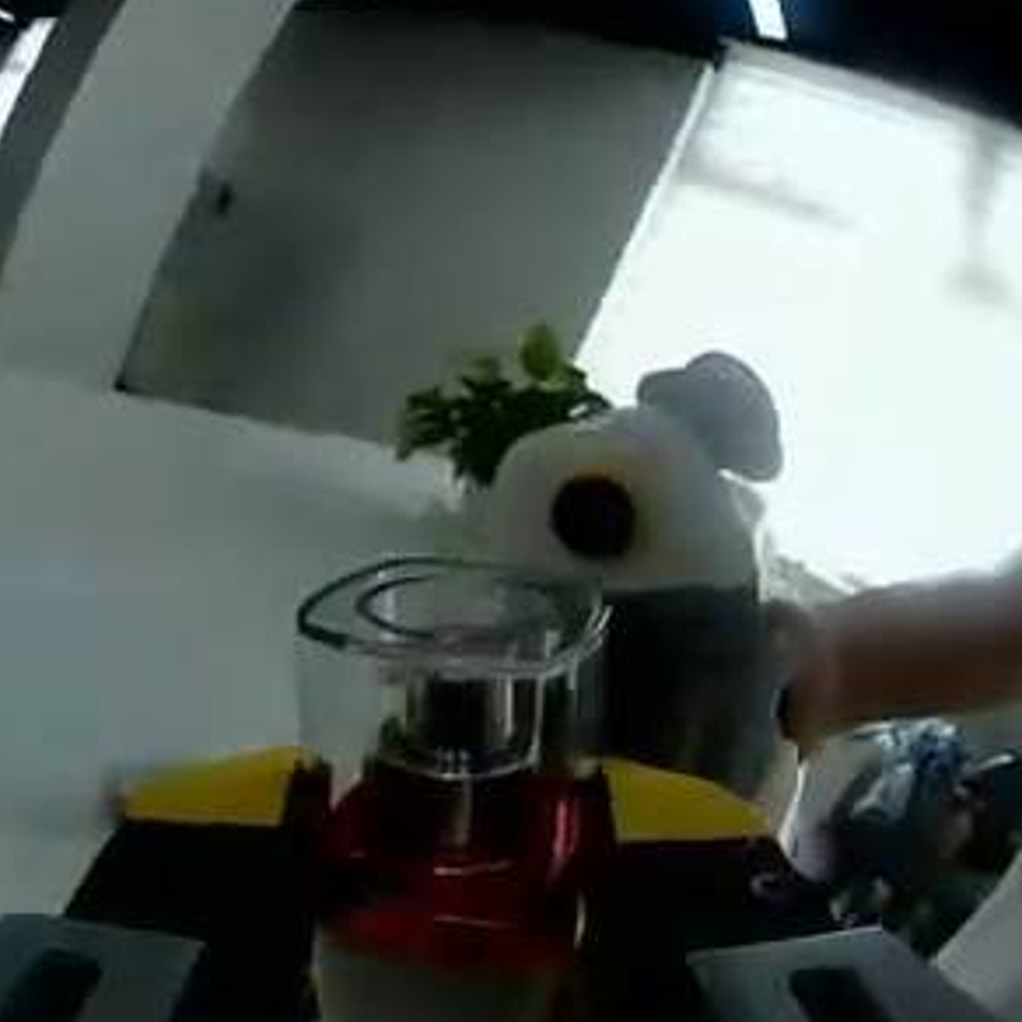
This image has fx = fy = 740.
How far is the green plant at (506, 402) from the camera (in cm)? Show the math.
Physical size ≈ 28.8 cm
Edges: (427, 453), (572, 361)
Size in the image = √((572 − 427)² + (453 − 361)²) = 172 px
Depth = focal length × physical size ÷ size in the image = 740 × 28.8 ÷ 172 = 123.9 cm
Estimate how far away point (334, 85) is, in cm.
333.2
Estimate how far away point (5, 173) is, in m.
2.369
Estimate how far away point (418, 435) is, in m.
1.218
